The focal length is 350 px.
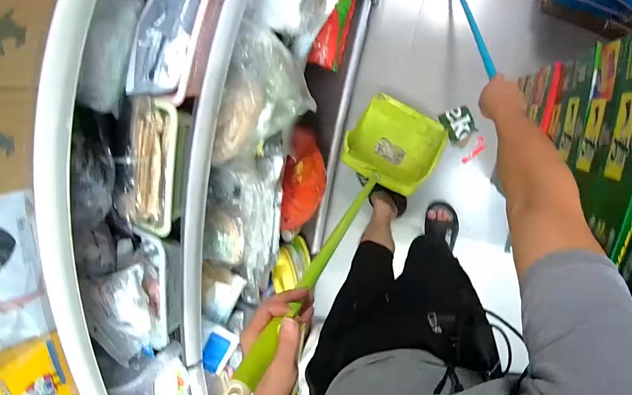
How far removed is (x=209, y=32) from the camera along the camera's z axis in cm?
44.6

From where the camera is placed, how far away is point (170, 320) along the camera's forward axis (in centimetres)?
51.9

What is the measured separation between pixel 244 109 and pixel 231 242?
0.283 metres

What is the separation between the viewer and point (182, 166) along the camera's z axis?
1.600ft

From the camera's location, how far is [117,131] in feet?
1.369

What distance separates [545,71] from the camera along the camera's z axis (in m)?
0.766

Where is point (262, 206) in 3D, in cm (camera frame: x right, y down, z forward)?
(-12.2, 2.0, 79.1)

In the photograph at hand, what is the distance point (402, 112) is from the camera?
1044mm

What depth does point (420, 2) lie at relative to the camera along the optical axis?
3.538 feet

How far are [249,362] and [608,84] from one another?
70.3cm

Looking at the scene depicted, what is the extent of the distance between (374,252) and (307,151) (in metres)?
0.329

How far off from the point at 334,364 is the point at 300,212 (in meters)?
0.561

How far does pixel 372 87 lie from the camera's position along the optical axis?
119.1cm

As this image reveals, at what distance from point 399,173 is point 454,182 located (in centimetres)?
27.4

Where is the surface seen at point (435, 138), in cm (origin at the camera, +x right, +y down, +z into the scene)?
(37.9, -19.0, 105.4)

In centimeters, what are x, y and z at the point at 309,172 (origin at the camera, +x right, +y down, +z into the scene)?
(-1.8, -6.9, 97.9)

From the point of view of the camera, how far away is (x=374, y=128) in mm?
1076
